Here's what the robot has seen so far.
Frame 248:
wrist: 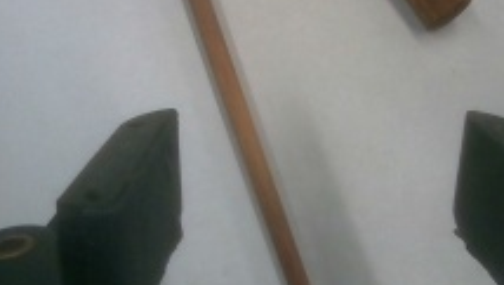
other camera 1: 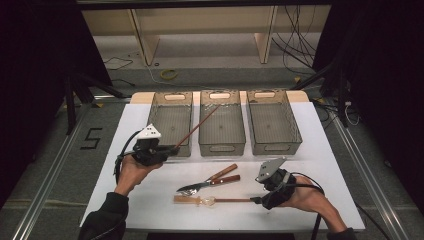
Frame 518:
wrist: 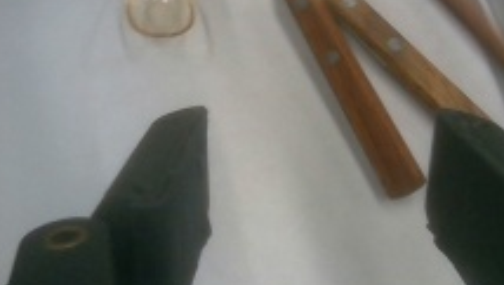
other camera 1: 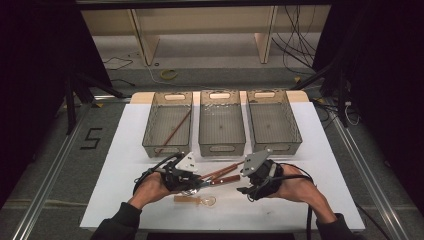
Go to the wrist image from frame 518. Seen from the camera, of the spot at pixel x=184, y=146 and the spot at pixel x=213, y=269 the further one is the spot at pixel x=213, y=269.
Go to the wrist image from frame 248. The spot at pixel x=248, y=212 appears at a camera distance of 156 mm.
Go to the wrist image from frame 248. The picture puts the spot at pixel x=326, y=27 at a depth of 168 mm.
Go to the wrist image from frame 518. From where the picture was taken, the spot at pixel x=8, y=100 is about 201 mm away.
